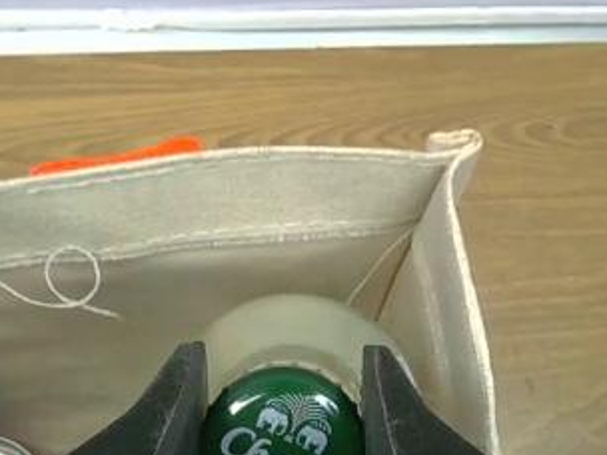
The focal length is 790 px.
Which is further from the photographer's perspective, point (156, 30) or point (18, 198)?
point (156, 30)

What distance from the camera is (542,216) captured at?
1.465 feet

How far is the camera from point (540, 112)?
47.1 cm

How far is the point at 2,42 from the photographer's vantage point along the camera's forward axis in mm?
479

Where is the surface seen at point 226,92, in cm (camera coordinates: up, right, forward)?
(7.9, -4.5, 46.8)

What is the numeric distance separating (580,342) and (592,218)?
74 millimetres

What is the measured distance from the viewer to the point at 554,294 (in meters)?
0.43

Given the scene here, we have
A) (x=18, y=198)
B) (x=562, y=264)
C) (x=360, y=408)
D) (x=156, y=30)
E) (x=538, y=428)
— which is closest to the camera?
(x=360, y=408)

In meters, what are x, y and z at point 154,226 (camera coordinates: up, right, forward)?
(0.000, -0.035, 0.187)

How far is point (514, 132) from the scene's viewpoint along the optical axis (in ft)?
1.53

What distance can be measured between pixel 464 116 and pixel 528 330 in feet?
0.43

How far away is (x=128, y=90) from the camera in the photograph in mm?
466

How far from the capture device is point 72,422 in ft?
0.97

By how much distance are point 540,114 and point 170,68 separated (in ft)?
0.73

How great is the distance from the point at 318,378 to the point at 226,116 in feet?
1.19

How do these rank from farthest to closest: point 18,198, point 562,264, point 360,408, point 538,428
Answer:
point 562,264 > point 538,428 > point 18,198 > point 360,408

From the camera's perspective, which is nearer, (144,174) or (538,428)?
(144,174)

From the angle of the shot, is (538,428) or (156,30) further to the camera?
(156,30)

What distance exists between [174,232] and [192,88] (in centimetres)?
29.3

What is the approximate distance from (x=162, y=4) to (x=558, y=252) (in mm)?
278

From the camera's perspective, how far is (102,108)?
0.46 m

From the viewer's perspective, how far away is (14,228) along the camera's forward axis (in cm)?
18.1

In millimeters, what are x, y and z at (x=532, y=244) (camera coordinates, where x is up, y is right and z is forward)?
(-10, 129, 440)
